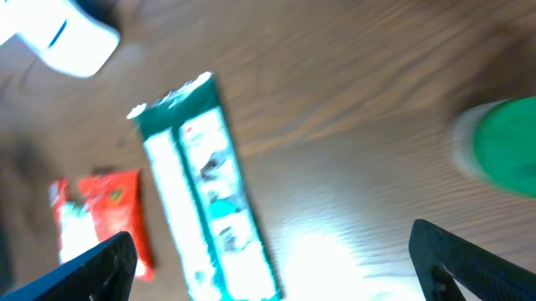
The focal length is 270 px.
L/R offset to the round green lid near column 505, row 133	155 mm to the right
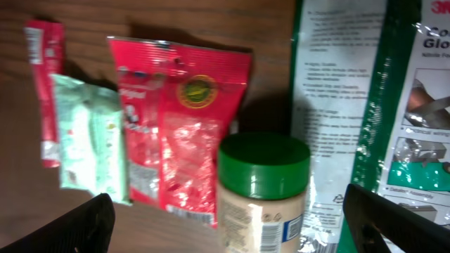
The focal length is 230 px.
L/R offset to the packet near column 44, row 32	167 mm to the left
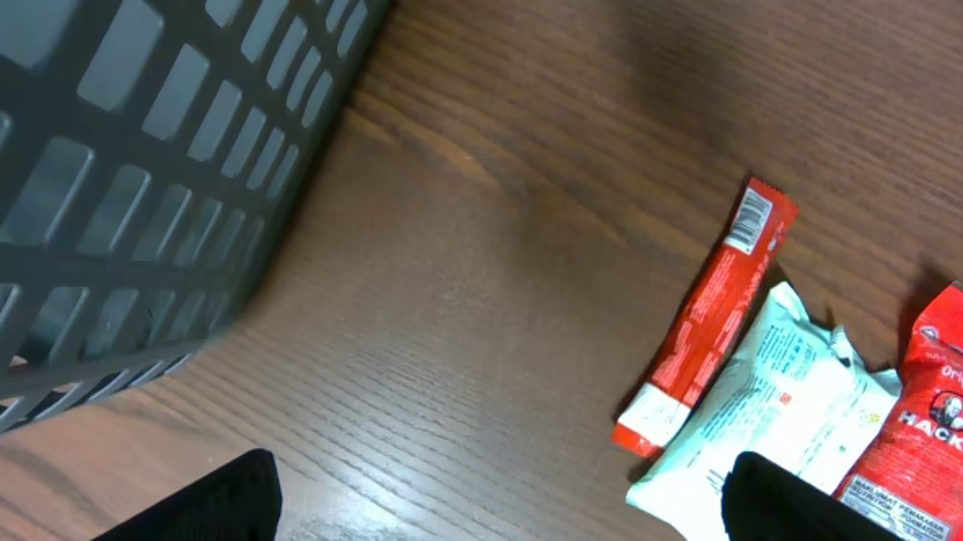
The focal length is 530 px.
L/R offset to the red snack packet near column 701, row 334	104 mm to the right
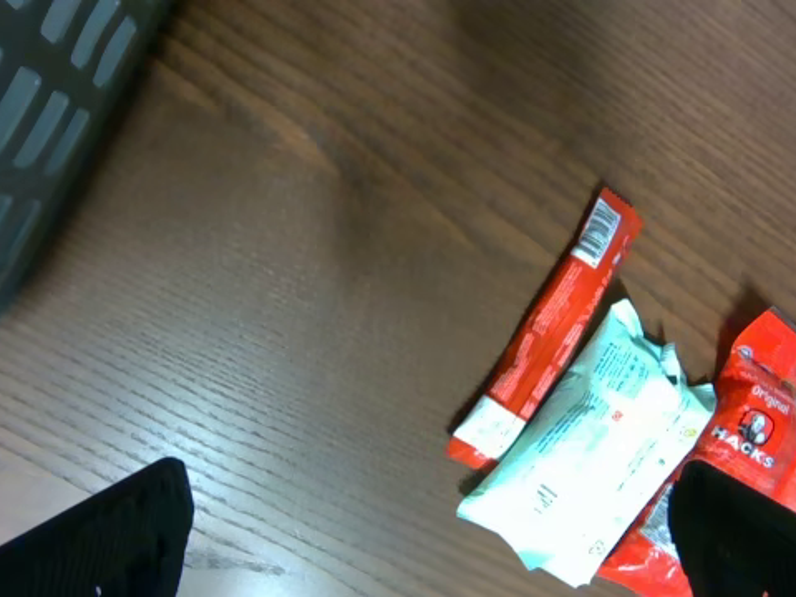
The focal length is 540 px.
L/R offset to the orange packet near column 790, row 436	185 mm to the right
